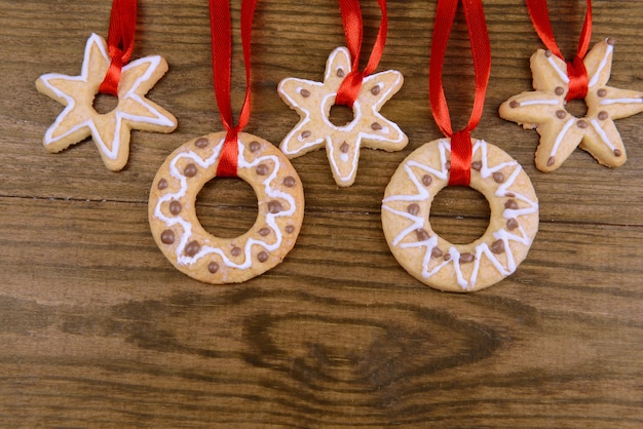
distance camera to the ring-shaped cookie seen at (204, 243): 41 cm
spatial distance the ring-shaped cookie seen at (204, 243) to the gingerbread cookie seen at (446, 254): 11 cm
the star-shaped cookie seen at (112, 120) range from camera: 42 cm
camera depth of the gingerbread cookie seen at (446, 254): 40 cm
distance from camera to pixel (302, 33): 44 cm
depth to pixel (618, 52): 44 cm
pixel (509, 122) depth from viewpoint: 43 cm
